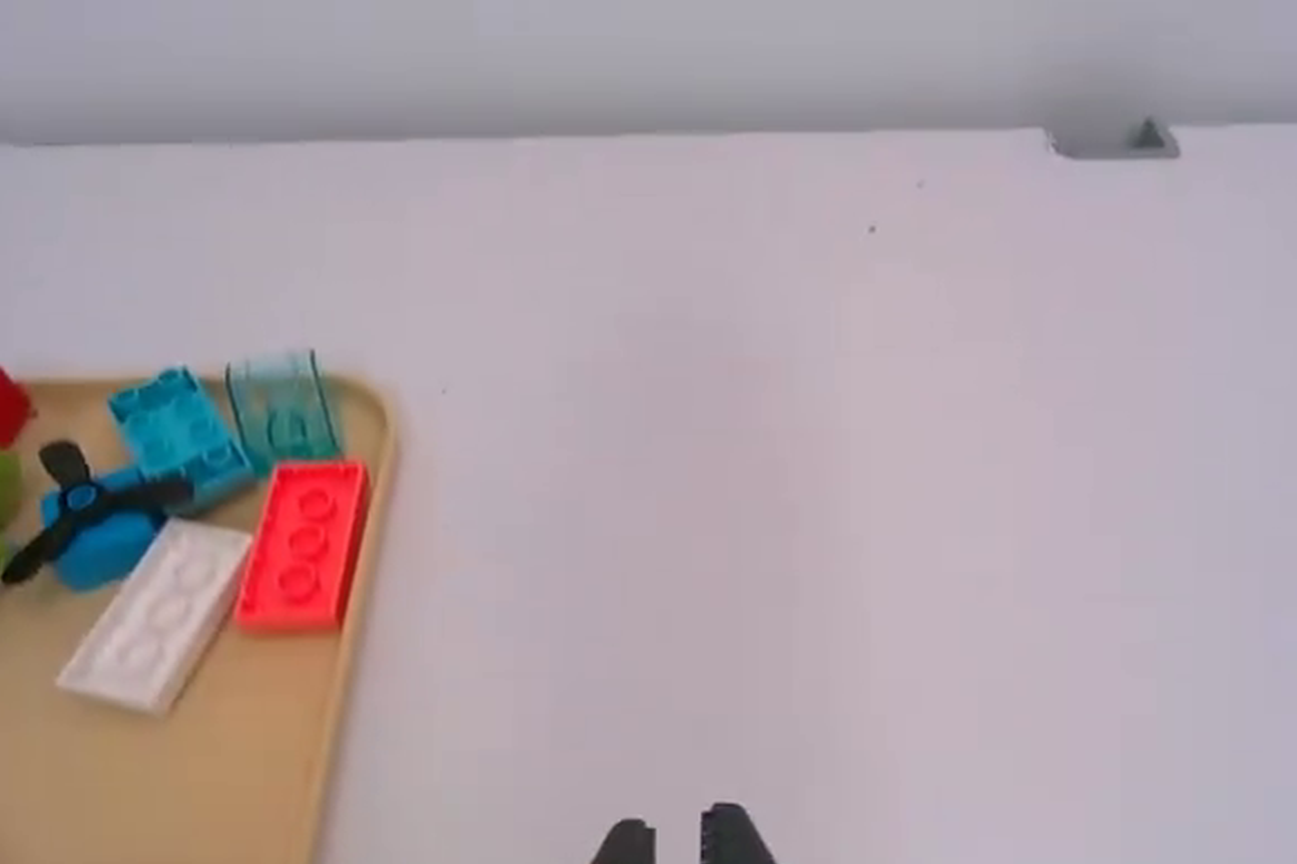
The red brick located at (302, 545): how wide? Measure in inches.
1.4 in

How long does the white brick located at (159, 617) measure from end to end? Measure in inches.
2.5 in

